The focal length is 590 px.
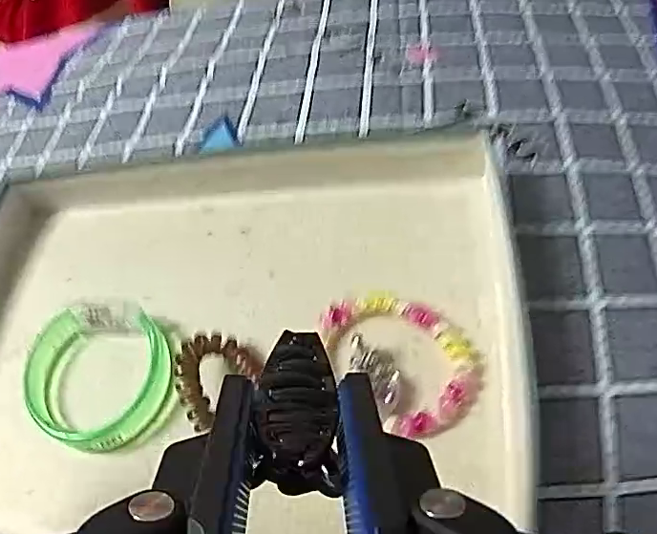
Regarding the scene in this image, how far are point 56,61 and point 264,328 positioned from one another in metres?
0.377

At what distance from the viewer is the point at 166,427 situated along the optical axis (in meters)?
0.247

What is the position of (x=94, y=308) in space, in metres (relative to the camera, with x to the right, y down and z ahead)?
(-0.124, 0.023, 0.295)

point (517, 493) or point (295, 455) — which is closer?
point (295, 455)

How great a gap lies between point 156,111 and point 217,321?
0.631 feet

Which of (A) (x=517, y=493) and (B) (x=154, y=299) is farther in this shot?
(B) (x=154, y=299)

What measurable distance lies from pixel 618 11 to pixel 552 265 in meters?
0.251

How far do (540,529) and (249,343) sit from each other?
0.151 m

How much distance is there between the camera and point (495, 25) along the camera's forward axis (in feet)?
1.269

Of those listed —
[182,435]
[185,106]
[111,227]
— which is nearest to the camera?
[182,435]

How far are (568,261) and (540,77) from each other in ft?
0.470

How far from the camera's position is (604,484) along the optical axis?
7.95 inches

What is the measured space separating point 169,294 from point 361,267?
0.098 meters

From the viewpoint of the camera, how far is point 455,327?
25.4 cm

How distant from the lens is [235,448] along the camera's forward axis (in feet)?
0.295

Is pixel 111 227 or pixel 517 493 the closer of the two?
pixel 517 493

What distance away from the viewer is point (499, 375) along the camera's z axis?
0.236 meters

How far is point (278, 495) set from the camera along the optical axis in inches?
8.76

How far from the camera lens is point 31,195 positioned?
33.6 centimetres

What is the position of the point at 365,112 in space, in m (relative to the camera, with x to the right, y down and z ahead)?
(0.023, -0.094, 0.352)

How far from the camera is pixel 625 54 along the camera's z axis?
1.144 feet

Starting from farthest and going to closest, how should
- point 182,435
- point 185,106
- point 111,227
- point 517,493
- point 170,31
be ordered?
point 170,31 → point 185,106 → point 111,227 → point 182,435 → point 517,493

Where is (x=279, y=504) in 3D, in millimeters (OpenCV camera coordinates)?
(-19, 95, 220)
